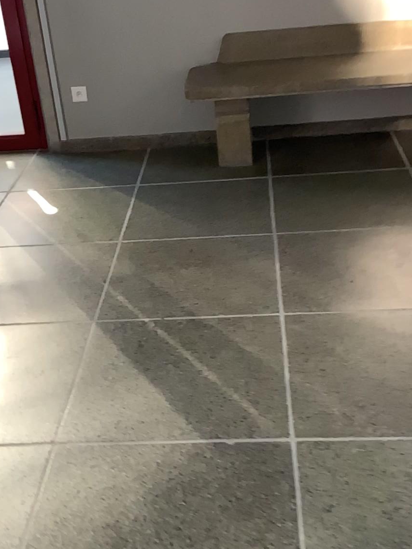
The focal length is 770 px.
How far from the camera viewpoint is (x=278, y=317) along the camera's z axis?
2.78m

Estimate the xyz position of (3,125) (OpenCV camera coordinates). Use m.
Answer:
(-1.30, -0.96, 4.91)

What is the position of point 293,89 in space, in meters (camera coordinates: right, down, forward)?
(0.44, -0.94, 3.95)

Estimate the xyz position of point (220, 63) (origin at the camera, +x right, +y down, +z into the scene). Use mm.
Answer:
(81, -1160, 4260)

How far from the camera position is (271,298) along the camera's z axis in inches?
114

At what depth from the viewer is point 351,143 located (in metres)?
4.31

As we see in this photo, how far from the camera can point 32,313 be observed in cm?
292

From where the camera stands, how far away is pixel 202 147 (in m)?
4.39

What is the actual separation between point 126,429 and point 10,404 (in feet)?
1.34

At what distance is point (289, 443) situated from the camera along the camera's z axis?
2.18 m

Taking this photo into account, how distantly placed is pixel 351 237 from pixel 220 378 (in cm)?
111

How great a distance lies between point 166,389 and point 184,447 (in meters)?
0.28

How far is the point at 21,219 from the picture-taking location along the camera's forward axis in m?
3.74

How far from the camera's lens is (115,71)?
4392 millimetres

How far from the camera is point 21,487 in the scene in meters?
2.10
